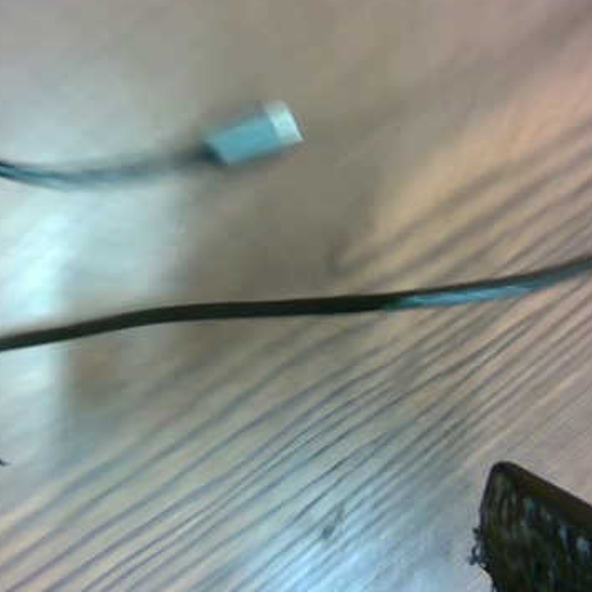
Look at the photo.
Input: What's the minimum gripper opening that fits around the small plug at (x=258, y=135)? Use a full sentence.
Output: In reality, the small plug at (x=258, y=135) is 1.6 cm wide.
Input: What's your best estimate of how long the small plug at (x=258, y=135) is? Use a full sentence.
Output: The longest visible dimension of the small plug at (x=258, y=135) is 3.1 cm.
